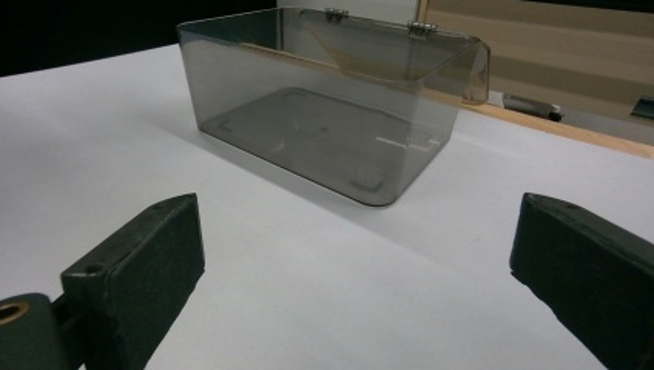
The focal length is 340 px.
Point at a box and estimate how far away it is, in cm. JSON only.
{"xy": [313, 82], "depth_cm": 22.7}
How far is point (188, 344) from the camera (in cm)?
16.5
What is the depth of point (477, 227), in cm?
24.3
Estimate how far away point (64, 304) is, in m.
0.058
